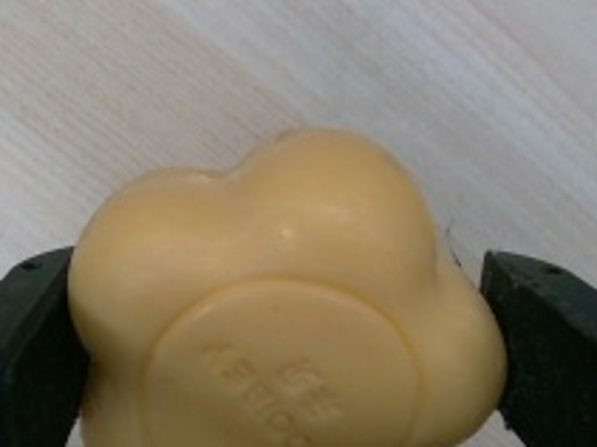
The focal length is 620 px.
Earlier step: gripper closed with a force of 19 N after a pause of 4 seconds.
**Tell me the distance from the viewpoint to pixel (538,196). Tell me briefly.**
I'd estimate 16.3cm.

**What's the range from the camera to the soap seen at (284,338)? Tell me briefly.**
Estimated at 7.3cm.

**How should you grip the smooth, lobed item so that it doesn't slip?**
Firmly and evenly from opposite sides.

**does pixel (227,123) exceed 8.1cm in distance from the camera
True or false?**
true

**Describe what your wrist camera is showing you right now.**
You have a yellowish, flower-shaped bar that looks like soap between two black gripper fingers. It has rounded lobes and a circular area with raised or pressed lettering in the middle. Behind it is a pale surface with a wood-grain look.

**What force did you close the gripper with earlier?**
19 N

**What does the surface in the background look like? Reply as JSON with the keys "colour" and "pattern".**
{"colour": "pale beige-grey", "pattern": "wood grain"}

